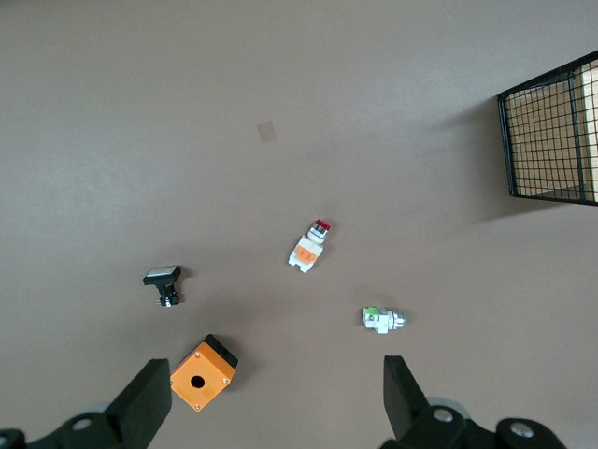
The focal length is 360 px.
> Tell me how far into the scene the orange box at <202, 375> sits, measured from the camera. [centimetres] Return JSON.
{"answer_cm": 55.7}
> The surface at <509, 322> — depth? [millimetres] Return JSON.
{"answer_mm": 594}
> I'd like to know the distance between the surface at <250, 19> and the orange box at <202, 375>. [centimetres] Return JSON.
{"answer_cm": 54.5}
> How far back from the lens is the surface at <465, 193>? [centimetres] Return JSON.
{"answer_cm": 56.5}
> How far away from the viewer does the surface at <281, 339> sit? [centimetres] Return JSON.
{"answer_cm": 61.3}
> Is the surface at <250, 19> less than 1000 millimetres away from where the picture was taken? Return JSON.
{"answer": true}
